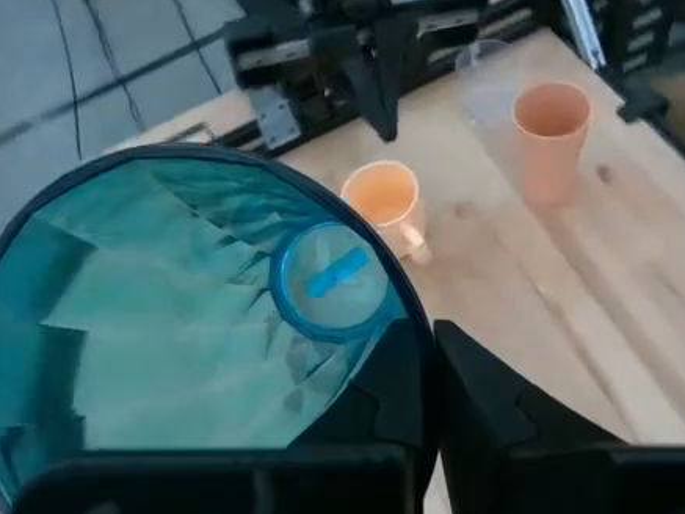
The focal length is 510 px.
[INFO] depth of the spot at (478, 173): 64 cm
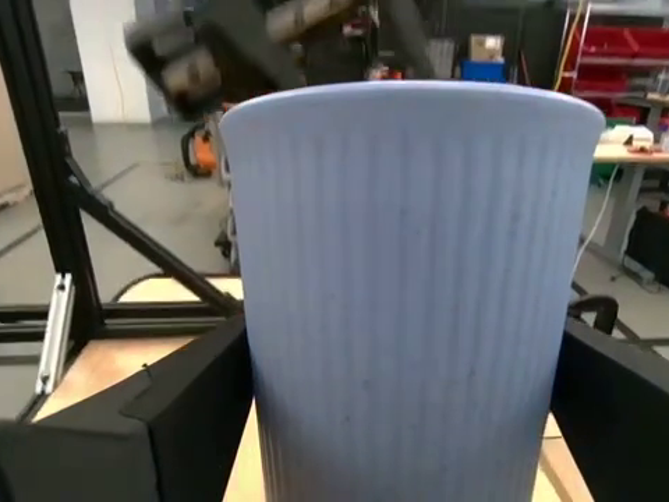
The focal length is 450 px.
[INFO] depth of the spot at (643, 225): 273 cm
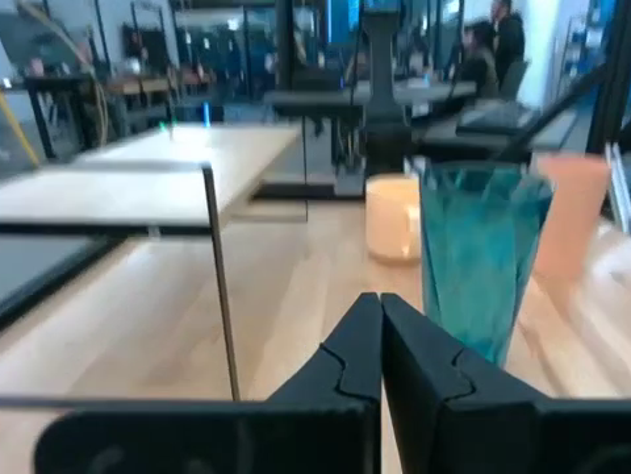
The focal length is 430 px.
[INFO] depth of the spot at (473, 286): 28 cm
